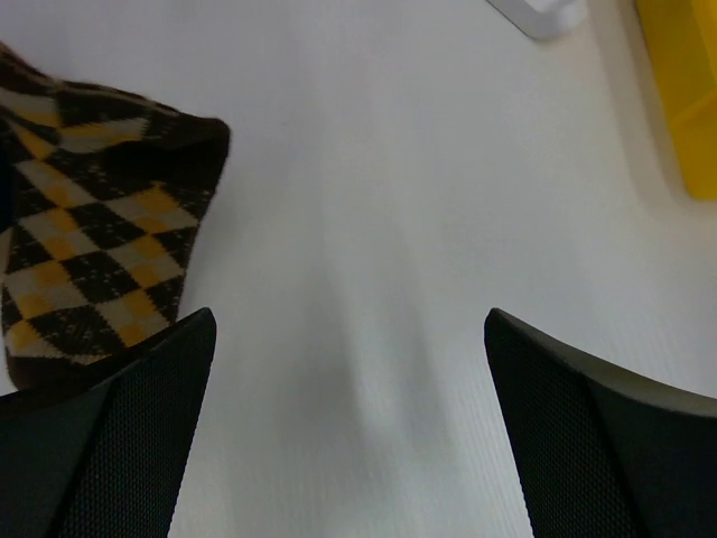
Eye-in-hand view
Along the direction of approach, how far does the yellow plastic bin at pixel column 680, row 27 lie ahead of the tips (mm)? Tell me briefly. The yellow plastic bin is 220 mm ahead.
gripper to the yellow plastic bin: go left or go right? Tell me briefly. Hmm, right.
